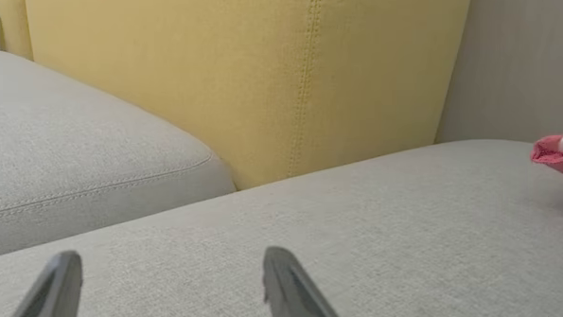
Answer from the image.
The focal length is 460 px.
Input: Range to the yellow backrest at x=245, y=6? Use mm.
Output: 589 mm
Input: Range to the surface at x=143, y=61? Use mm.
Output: 788 mm
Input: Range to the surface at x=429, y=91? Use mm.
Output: 701 mm
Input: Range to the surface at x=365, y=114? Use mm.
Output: 622 mm
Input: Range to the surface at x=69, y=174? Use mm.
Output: 455 mm
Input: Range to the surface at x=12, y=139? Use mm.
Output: 485 mm
